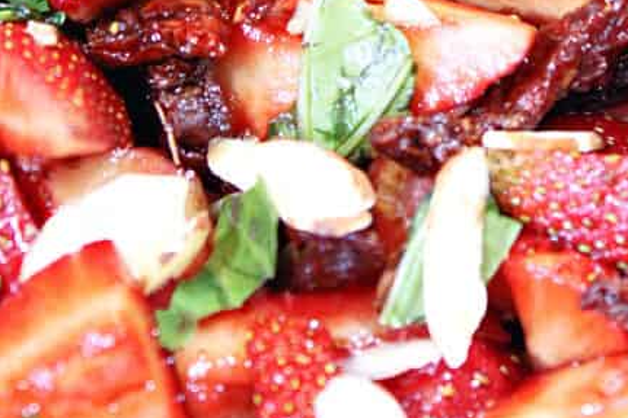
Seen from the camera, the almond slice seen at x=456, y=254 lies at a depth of 208 mm.
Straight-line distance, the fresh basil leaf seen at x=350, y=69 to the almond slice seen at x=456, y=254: 22 mm.
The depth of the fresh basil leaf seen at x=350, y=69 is 219 mm.
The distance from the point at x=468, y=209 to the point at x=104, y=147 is 35 mm.
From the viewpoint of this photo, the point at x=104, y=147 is 217 mm away.
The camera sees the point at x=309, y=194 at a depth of 211 mm.
